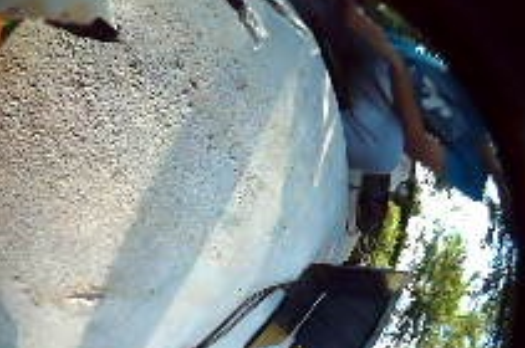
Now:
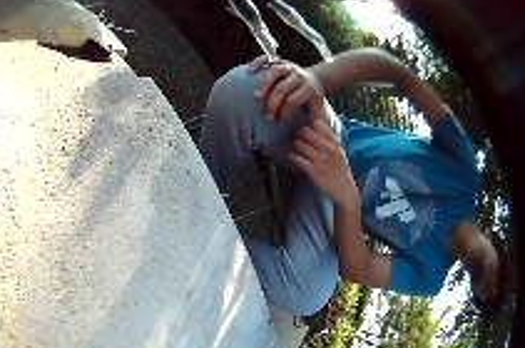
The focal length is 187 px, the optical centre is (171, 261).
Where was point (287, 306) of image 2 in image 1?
[364, 164]
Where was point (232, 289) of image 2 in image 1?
[328, 104]
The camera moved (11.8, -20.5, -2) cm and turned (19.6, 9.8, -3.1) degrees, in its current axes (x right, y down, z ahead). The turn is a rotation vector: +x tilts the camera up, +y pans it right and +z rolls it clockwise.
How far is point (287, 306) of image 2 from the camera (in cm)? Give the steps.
In image 1: (364, 164)
Lens distortion: too large to triangulate
Estimated depth ≈ 39.9 cm
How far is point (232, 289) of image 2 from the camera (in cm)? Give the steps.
In image 1: (328, 104)
Lens distortion: too large to triangulate
Estimated depth ≈ 30.8 cm
